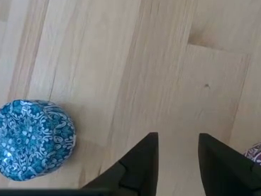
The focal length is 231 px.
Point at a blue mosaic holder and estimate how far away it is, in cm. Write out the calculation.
Pixel: (31, 140)
Opposite edges: (31, 100), (31, 178)
Size in pixels = 178 − 100 = 78 px
Real size ≈ 5.6 cm
Distance = focal length × real size ÷ size in pixels = 231 × 5.6 ÷ 78 = 16.6 cm
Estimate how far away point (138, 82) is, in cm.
17.7
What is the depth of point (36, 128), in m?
0.16
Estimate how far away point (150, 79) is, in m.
0.17
